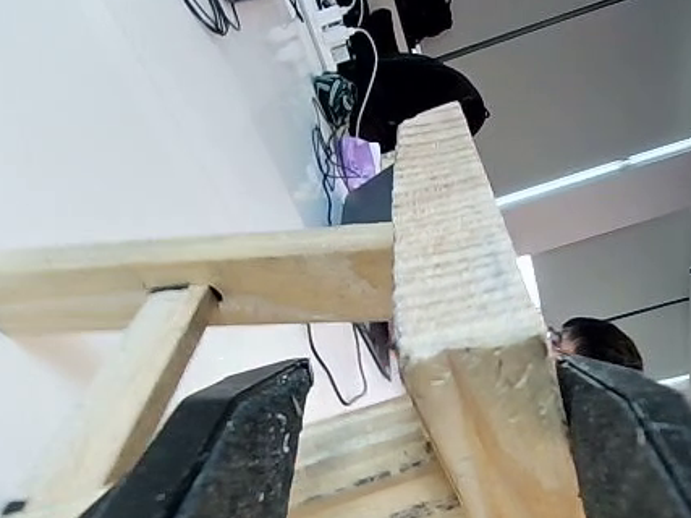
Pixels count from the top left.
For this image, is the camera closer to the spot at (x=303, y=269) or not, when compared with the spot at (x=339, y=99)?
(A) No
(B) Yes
B
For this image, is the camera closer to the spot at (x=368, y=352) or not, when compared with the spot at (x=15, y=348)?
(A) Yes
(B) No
B
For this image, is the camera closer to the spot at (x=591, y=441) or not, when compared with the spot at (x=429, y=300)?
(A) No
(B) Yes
B
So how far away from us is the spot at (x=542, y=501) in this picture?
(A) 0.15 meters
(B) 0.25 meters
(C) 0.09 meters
C
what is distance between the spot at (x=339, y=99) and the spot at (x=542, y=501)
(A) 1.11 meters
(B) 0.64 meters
A
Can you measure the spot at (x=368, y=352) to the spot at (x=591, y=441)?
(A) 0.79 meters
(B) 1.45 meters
A
